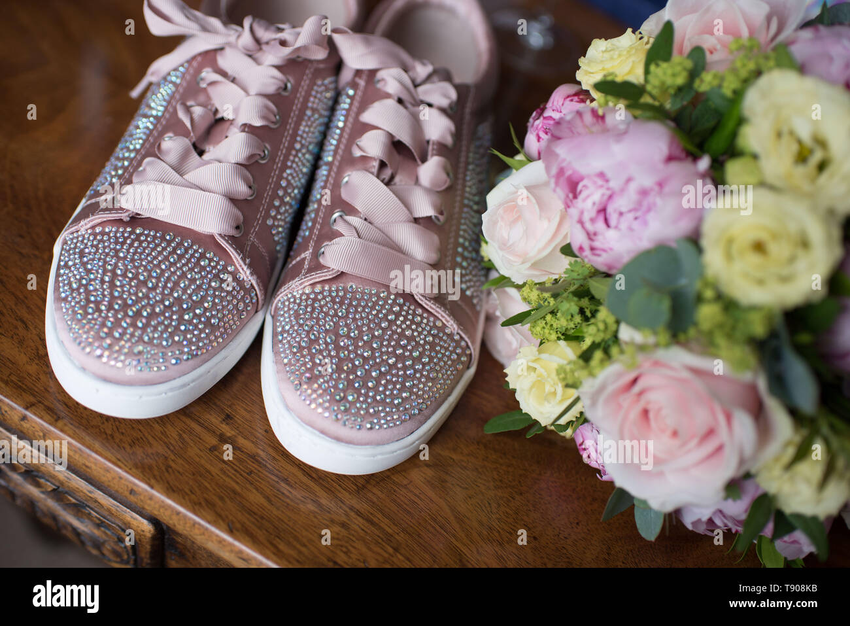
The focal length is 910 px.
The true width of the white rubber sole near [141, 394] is 10.1 centimetres.
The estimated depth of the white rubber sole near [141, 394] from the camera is 41.9 centimetres.
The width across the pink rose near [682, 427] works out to 7.2 centimetres.
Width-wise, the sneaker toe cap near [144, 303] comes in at 9.4 centimetres.
